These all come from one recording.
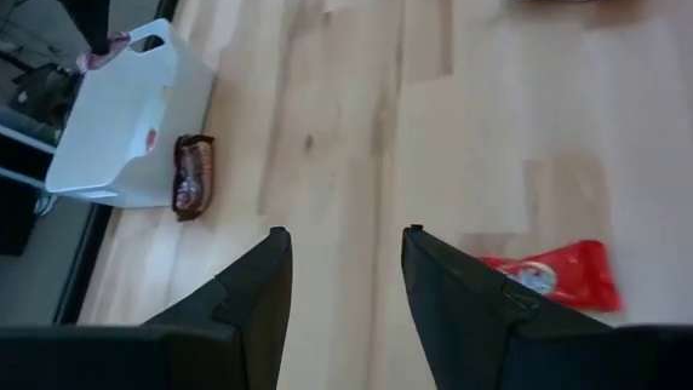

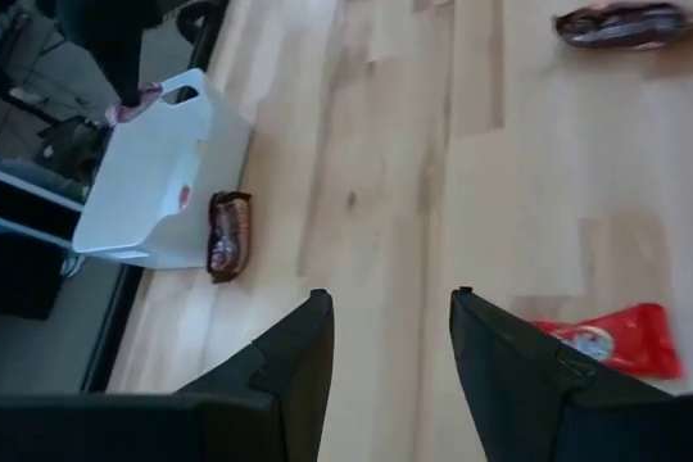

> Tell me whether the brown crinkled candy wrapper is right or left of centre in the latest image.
left
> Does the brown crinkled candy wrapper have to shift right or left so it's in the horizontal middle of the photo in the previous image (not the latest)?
right
